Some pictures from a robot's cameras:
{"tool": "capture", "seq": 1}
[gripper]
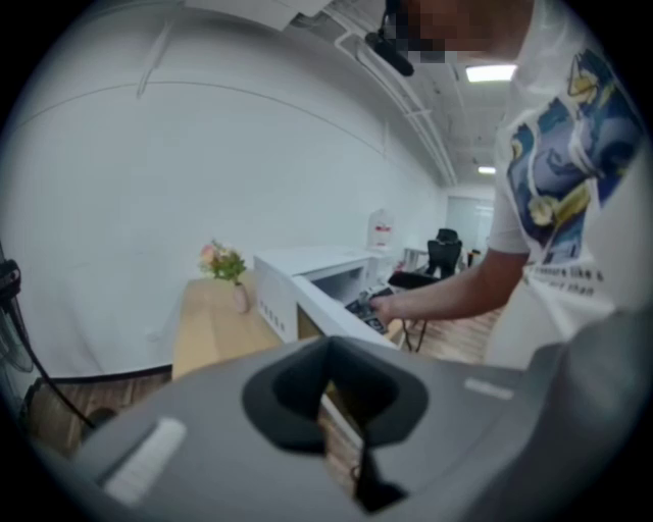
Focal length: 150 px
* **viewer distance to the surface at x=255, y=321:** 529 mm
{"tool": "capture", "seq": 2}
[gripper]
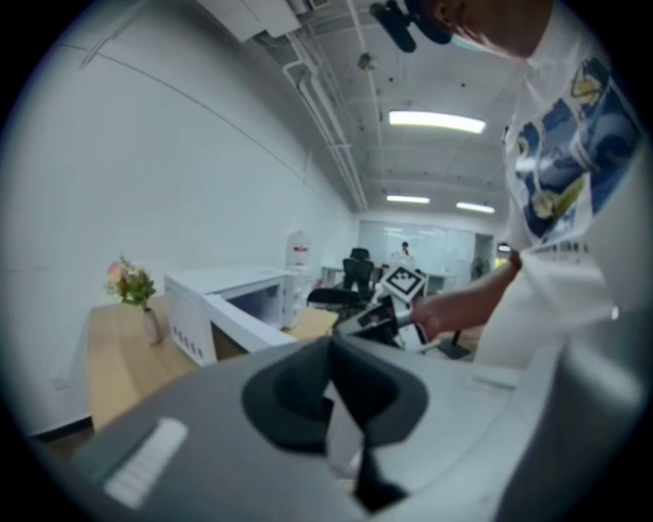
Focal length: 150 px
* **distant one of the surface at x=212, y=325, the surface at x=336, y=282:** the surface at x=336, y=282
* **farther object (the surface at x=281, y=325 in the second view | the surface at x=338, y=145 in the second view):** the surface at x=338, y=145 in the second view
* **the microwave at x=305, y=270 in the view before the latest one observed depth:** 369 mm
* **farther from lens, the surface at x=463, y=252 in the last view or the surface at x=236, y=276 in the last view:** the surface at x=463, y=252 in the last view
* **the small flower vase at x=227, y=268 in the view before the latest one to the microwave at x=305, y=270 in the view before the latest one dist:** 306 mm
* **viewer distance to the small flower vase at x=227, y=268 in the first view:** 470 mm
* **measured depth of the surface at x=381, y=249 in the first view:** 1763 mm
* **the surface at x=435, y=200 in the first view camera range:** 3462 mm
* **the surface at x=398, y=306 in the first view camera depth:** 341 mm
